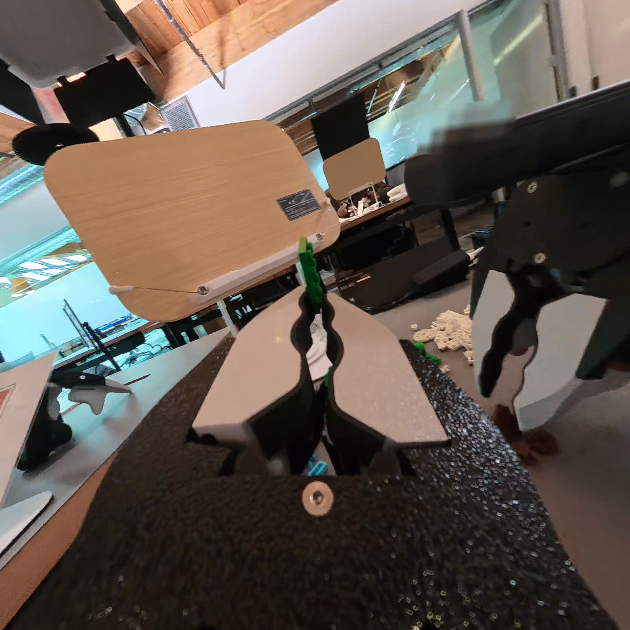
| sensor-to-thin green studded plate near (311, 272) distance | 0.1 m |
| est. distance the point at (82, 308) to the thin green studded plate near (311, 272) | 4.8 m |
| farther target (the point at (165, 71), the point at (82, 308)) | the point at (82, 308) |
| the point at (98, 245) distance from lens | 0.3 m |
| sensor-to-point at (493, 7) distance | 3.1 m |
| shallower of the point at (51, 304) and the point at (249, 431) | the point at (249, 431) |
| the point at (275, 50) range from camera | 3.1 m |
